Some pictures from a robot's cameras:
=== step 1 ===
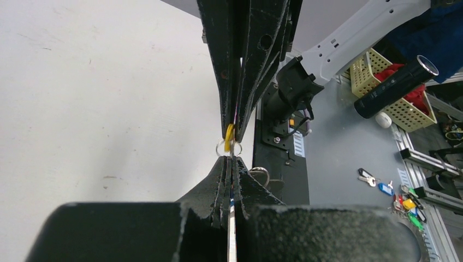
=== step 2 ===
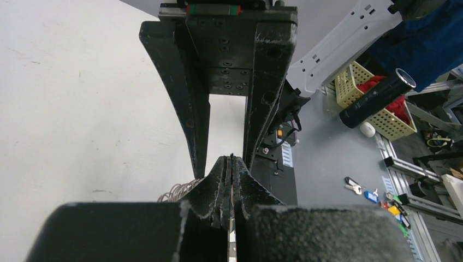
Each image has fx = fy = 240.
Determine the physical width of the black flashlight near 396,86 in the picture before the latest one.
approx. 67 mm
